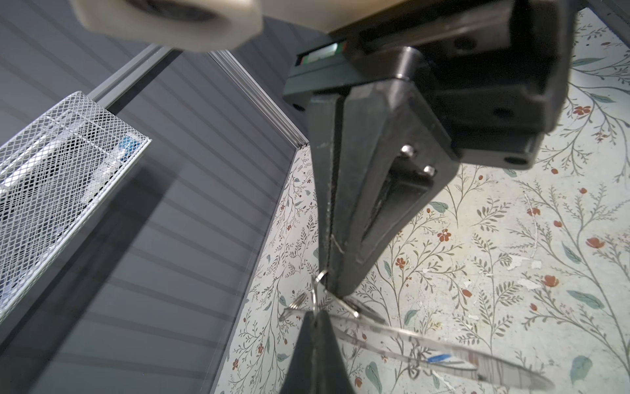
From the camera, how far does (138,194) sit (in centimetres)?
46.3

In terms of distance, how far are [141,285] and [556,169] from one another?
706 mm

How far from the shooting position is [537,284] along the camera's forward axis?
24.3cm

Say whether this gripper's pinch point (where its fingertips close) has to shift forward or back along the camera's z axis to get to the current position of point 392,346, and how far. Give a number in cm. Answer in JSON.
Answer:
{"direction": "forward", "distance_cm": 20.6}

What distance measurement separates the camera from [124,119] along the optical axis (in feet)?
1.531

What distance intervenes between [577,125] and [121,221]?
2.488ft

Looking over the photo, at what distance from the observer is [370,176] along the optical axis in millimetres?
76

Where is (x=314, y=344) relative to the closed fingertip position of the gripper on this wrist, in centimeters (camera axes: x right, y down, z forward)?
(0.1, -0.5, -2.0)

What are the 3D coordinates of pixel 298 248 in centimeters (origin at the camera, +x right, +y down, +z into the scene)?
(-4.0, 11.5, 52.6)

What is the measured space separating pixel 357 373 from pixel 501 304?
0.202 m

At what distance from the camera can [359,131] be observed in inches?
2.97

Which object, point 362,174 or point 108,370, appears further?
point 108,370

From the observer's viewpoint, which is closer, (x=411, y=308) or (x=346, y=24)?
(x=346, y=24)

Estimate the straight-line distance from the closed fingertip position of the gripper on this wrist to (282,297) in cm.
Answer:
41.9

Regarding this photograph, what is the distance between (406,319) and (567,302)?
165 millimetres

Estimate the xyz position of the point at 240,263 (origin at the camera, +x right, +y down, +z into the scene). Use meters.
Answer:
(-0.206, 0.170, 0.609)

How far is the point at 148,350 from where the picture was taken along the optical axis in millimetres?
431

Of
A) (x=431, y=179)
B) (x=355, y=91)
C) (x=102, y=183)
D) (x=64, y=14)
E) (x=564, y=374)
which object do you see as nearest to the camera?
(x=355, y=91)

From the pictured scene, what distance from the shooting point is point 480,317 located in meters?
0.259

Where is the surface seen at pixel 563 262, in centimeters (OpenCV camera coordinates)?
(26.9, 6.6, 23.9)

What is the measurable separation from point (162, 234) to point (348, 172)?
0.537 m

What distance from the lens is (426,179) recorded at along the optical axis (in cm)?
10.1

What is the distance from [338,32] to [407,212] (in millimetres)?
78

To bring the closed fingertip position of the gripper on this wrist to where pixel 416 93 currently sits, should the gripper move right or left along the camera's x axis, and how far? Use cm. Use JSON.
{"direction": "right", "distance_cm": 3.2}

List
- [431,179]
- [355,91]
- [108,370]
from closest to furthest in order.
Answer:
[355,91] → [431,179] → [108,370]

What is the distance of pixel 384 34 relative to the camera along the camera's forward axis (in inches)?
3.02

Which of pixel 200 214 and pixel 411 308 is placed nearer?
pixel 411 308
